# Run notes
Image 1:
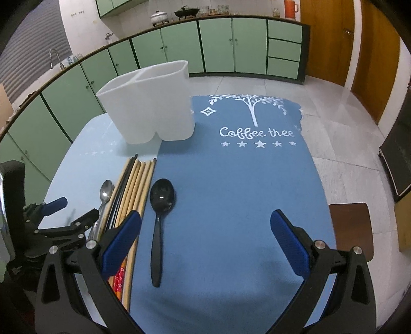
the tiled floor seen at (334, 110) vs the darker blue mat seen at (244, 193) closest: The darker blue mat.
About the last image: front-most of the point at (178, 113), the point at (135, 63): The point at (178, 113).
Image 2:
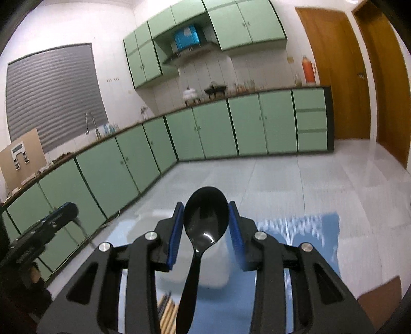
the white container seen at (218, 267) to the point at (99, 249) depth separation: 18.5 centimeters.
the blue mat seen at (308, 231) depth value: 25.4 centimeters.
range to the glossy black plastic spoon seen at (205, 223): 11.2 centimeters.
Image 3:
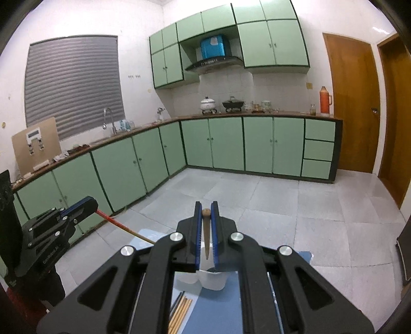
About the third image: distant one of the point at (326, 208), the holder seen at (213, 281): The point at (326, 208).
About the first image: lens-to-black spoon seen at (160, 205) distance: 18.8 centimeters.
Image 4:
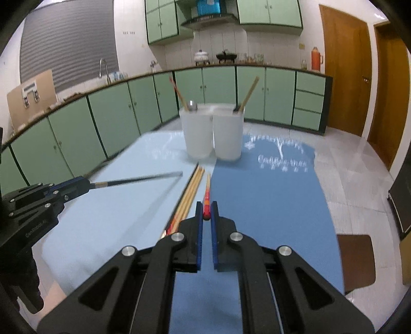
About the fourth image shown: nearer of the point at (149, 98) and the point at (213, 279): The point at (213, 279).
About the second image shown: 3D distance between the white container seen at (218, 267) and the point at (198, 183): 143.1 centimeters.
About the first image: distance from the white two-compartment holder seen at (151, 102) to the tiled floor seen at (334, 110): 170.1 centimeters.
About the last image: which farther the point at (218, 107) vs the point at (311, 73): The point at (311, 73).
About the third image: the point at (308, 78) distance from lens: 154.1 centimeters.
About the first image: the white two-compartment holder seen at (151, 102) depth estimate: 20.7 centimeters.
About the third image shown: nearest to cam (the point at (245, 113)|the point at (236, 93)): The point at (245, 113).
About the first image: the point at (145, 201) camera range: 20.6 centimeters.
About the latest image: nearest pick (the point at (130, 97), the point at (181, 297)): The point at (181, 297).
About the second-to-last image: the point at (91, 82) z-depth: 140.0 centimeters.
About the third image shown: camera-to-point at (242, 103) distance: 195.3 centimeters.
